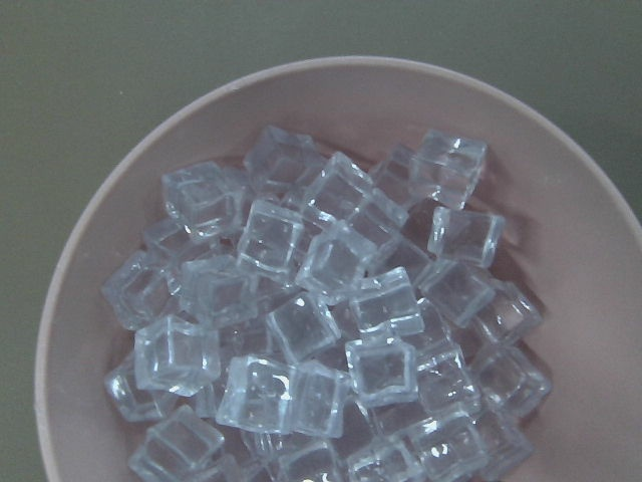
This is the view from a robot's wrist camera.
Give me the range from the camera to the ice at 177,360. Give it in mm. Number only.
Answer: 167
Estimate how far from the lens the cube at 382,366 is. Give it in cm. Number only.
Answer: 17.6
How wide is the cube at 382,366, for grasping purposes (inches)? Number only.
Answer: 1.0
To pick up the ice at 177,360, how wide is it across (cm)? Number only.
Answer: 2.9
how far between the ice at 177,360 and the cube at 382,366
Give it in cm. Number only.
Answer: 7.6
